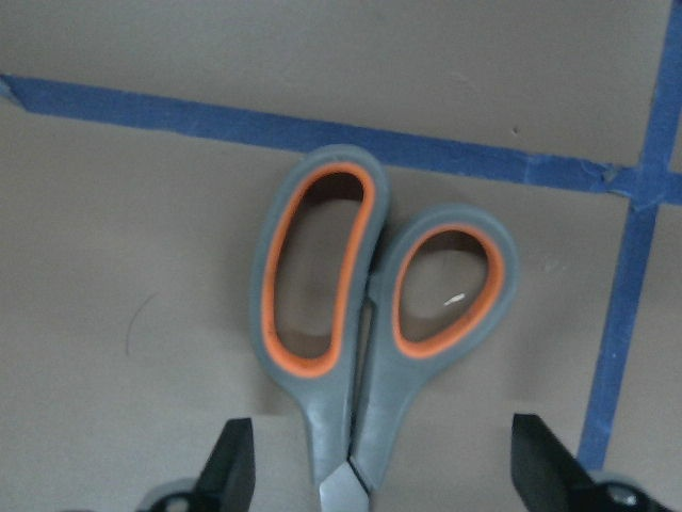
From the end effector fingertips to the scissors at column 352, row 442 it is 0.009 m.
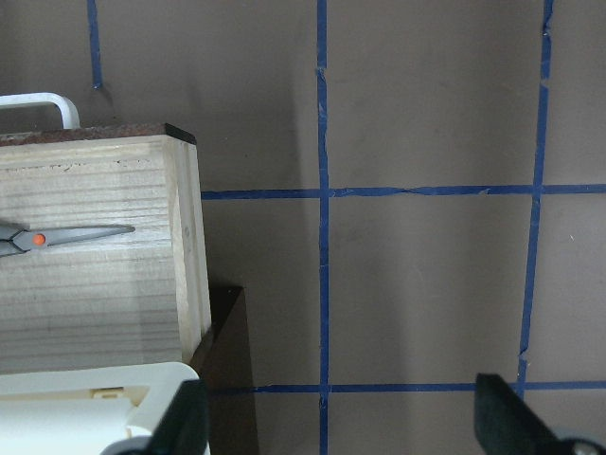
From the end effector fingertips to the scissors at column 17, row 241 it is 0.348 m.
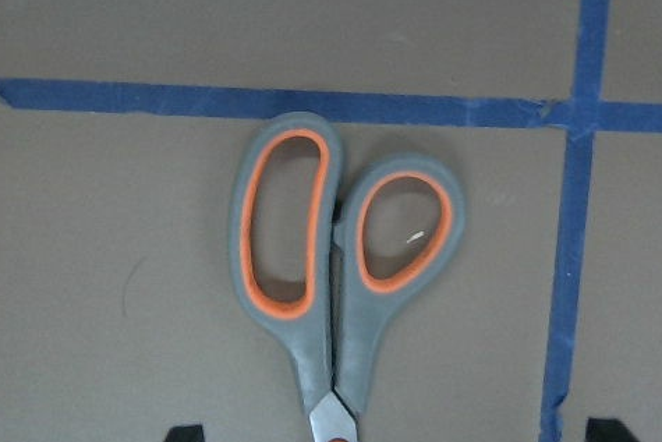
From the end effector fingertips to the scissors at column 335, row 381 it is 0.071 m.
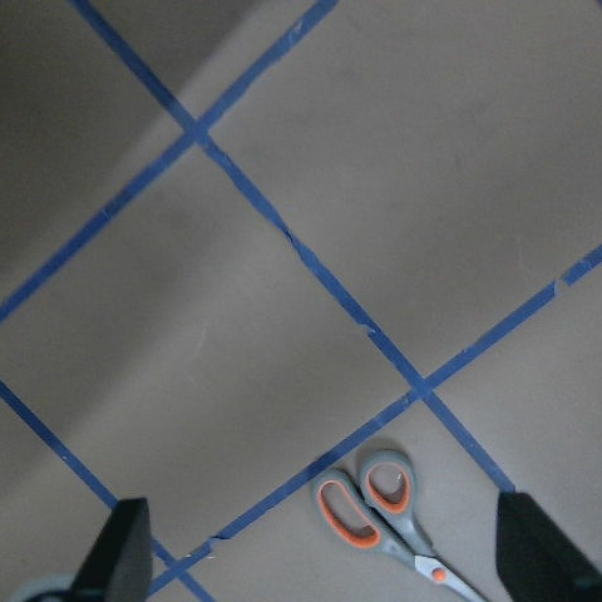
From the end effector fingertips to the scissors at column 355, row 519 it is 0.303 m.
